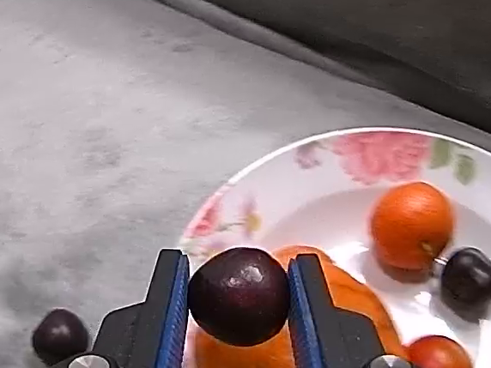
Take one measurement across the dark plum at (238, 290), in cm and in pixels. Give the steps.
Real span ~ 2.2 cm
Edges: (238, 247), (238, 346)
Span in the image = 346 - 247 = 99 px
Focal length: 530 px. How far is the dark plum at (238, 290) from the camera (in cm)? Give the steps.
Depth = focal length * real span / span in the image = 530 * 2.2 / 99 = 11.8 cm
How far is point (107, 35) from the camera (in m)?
0.38
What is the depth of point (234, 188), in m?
0.23
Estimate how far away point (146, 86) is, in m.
0.33
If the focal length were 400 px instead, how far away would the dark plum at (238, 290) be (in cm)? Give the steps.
Depth = focal length * real span / span in the image = 400 * 2.2 / 99 = 8.9 cm
